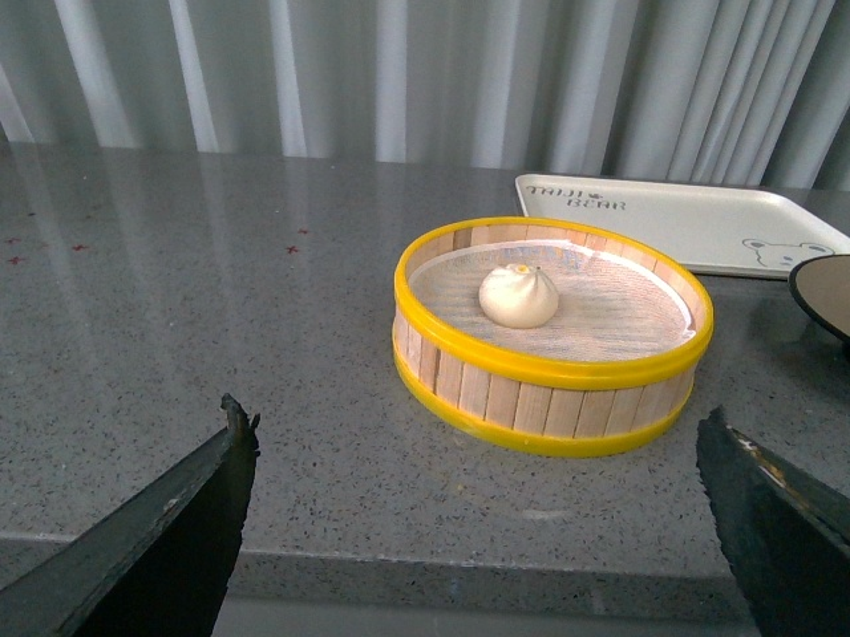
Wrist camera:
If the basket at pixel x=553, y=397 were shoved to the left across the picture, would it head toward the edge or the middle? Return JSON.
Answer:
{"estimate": "the middle"}
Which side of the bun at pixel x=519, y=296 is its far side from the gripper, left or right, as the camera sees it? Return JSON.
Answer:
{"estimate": "right"}
